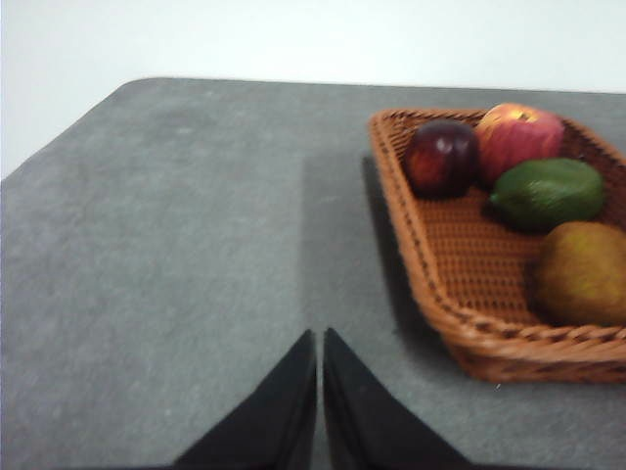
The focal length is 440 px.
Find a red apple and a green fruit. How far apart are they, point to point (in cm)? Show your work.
Red apple: at (516, 141), depth ≈ 35.5 cm
Green fruit: at (547, 193), depth ≈ 31.7 cm
Offset across the image ≈ 4.5 cm
Depth offset = 35.5 - 31.7 = 3.8 cm
Straight-line distance = √(offset across the image² + depth offset²) = √(4.5² + 3.8²) = 5.9 cm
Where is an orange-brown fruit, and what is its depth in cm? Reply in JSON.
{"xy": [585, 272], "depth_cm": 24.2}
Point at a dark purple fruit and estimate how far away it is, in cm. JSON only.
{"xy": [442, 157], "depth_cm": 35.4}
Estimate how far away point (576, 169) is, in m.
0.33
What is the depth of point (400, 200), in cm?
28.3
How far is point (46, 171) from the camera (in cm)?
42.3
